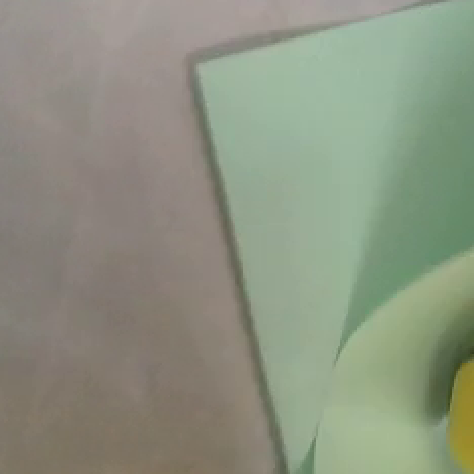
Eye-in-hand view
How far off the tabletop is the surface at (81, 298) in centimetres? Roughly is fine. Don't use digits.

zero centimetres

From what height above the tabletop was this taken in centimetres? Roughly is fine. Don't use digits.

seven centimetres

